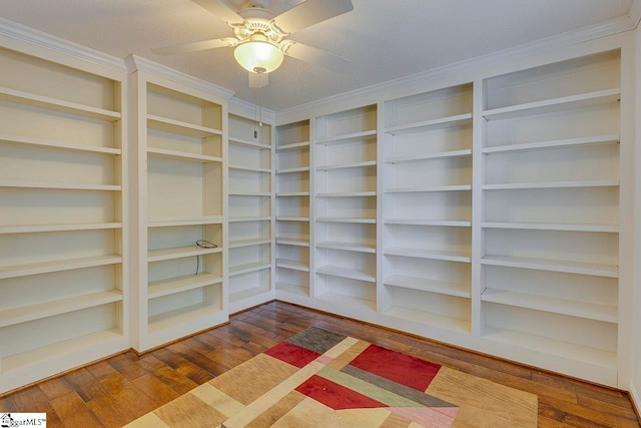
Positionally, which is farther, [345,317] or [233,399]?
[345,317]

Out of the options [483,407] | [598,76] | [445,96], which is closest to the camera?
[483,407]

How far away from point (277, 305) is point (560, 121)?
3.53 meters

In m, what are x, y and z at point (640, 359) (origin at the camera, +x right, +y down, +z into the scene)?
(2.00, 0.91, 2.01)

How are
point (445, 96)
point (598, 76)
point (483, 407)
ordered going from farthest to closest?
point (445, 96), point (598, 76), point (483, 407)

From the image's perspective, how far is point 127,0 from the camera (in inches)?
76.2

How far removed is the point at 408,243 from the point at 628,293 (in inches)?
69.1

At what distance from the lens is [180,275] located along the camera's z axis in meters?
3.48

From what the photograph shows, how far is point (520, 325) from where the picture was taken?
290cm

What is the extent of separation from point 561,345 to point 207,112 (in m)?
4.01

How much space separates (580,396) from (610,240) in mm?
1181

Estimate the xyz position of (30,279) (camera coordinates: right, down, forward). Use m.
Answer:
(-2.27, 0.51, 2.52)

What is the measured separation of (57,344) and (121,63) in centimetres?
239

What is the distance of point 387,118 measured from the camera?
133 inches

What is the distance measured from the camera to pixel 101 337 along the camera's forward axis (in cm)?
279

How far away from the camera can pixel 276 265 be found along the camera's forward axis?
4.34 m

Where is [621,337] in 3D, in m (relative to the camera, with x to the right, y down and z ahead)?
(2.11, 0.86, 2.25)

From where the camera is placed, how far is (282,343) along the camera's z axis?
303cm

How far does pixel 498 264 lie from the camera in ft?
8.82

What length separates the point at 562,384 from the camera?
235 centimetres

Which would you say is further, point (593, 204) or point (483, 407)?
point (593, 204)

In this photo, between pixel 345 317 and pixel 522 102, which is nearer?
pixel 522 102

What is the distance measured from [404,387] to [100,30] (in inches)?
131
